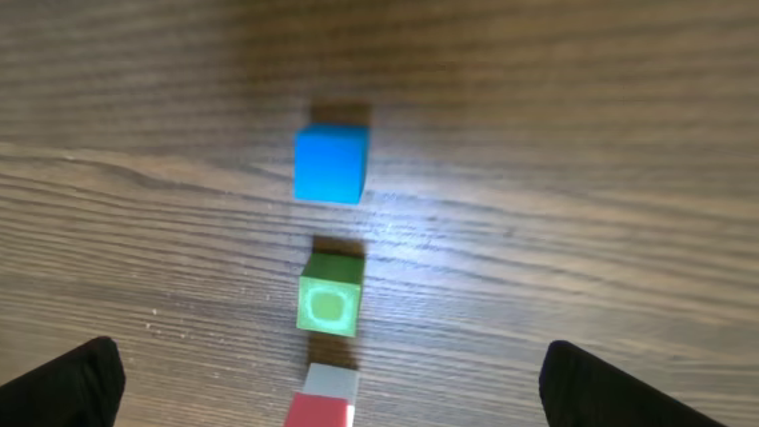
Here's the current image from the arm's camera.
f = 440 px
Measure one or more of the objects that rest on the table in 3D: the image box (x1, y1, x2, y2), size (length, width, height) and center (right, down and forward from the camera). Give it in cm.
- blue cube: [295, 124, 369, 204], [2.9, 2.7, 2.8], [-1.8, -2.2, 18.2] cm
- green cube: [296, 254, 364, 336], [2.7, 2.6, 2.8], [-2.1, 3.5, 19.9] cm

